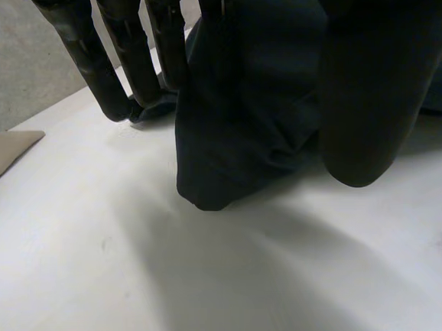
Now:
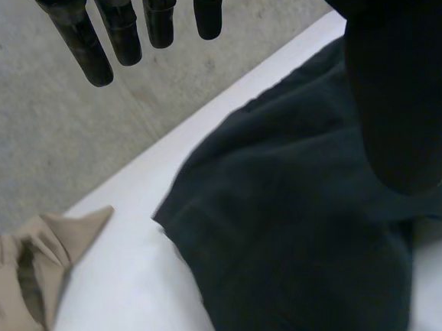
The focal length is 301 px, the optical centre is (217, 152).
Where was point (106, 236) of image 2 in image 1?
[30, 158]
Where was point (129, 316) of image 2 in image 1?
[32, 228]
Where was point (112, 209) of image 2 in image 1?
[43, 133]
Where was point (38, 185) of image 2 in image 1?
out of view
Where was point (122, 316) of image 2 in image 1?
[26, 229]
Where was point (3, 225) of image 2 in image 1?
out of view
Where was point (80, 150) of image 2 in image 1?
[16, 71]
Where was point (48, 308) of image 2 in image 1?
out of view
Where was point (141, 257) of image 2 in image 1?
[58, 178]
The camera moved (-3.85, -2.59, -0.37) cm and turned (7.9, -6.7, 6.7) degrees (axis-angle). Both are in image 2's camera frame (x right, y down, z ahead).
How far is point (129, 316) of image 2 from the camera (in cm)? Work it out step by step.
In image 1: (32, 228)
Lens distortion: small
With the camera's turn undone = (32, 228) rotated by (-7.9, 6.7, -6.7) degrees = (82, 287)
Parallax in x = 82 - 129 = -47 px
Pixels from centre = 82 - 217 = -135 px
Depth = (focal length × move right - pixels from centre × move ahead) / parallax = (301 × (-3.85) - (-135) × (-0.37)) / (-47) = (-1158.85 - 49.95) / (-47) = -1208.8 / (-47) = 25.7 cm
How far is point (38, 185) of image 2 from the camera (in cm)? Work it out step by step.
In image 1: out of view, so can't triangulate
Estimated depth ≈ 59.6 cm
